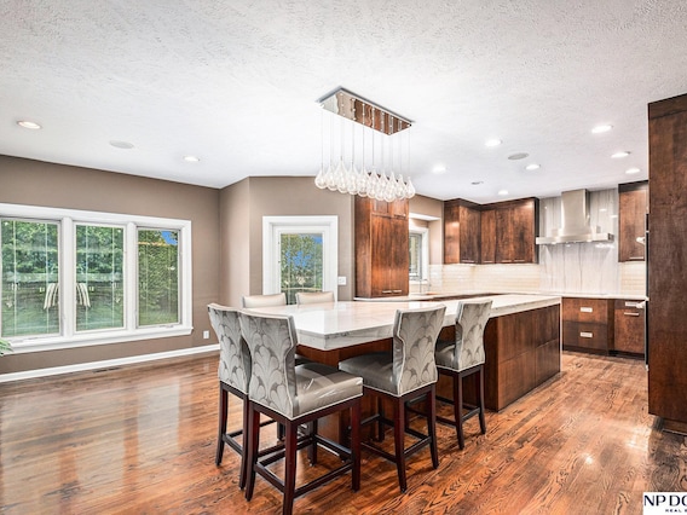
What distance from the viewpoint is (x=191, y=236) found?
5.47m

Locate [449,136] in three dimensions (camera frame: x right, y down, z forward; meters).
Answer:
(1.02, -1.17, 3.60)

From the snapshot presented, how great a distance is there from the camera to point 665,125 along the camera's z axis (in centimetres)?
282

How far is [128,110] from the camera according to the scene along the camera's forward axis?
9.82 feet

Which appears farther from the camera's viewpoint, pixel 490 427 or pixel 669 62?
pixel 490 427

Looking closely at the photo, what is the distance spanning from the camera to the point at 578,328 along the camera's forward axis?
18.5 feet

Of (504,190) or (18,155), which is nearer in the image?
(18,155)

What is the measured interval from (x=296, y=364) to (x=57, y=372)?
11.8ft

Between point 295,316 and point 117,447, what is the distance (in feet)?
5.19

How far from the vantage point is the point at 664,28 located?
6.52 ft

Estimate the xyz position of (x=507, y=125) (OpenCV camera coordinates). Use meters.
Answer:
(1.45, -1.18, 3.33)

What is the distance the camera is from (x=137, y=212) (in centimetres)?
499

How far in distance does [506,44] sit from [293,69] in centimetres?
127

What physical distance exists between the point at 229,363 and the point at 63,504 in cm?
110

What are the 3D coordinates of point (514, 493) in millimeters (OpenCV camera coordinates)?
(949, 1311, 2078)

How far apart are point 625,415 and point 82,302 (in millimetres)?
5891

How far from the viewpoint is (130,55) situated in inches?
87.4

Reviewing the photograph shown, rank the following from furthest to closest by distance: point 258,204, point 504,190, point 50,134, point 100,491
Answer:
point 504,190, point 258,204, point 50,134, point 100,491

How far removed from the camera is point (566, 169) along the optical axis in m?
4.77

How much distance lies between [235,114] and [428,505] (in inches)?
120

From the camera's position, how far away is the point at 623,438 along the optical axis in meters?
2.74

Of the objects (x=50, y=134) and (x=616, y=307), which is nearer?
(x=50, y=134)

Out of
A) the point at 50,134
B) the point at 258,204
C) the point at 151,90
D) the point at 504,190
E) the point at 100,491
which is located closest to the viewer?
the point at 100,491
